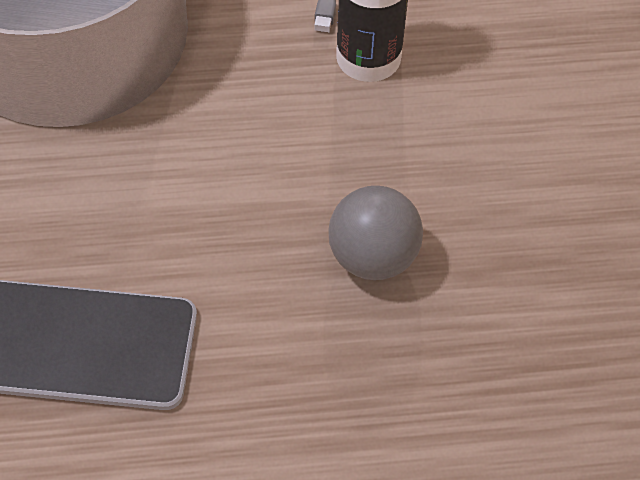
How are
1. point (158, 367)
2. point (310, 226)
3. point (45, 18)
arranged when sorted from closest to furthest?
1. point (158, 367)
2. point (310, 226)
3. point (45, 18)

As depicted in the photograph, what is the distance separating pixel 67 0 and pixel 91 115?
105 mm

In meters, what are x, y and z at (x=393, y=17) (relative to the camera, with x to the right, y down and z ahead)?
(0.047, -0.141, 0.783)

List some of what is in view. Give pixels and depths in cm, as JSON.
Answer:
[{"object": "ball", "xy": [375, 232], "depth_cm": 71.1}]

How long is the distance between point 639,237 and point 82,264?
34.7 cm

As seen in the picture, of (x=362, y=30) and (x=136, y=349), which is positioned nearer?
(x=136, y=349)

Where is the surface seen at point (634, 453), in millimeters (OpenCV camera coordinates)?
(179, 121, 700)

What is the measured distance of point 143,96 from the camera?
0.82 meters

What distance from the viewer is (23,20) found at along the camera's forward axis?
848mm

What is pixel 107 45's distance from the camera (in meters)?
0.75

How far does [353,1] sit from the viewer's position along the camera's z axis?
2.532ft

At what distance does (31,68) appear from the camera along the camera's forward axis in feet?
2.47

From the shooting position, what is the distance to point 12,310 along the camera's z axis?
0.73 meters

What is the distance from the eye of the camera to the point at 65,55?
2.444 feet

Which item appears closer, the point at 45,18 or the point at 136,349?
the point at 136,349

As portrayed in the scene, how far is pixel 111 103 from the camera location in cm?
80.1

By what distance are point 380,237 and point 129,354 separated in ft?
0.53

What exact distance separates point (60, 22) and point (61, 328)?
0.779ft
